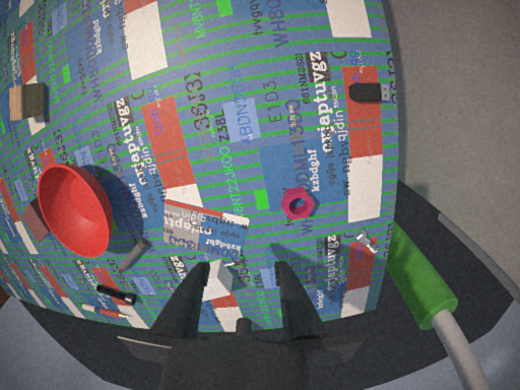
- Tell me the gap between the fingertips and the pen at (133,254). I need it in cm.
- roughly 16.2 cm
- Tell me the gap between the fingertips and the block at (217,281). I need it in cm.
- roughly 9.1 cm
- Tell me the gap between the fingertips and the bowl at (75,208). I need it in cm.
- roughly 22.5 cm
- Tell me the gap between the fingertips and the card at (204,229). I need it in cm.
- roughly 9.3 cm
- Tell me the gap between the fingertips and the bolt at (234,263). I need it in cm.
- roughly 10.2 cm
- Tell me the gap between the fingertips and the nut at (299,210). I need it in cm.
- roughly 8.6 cm
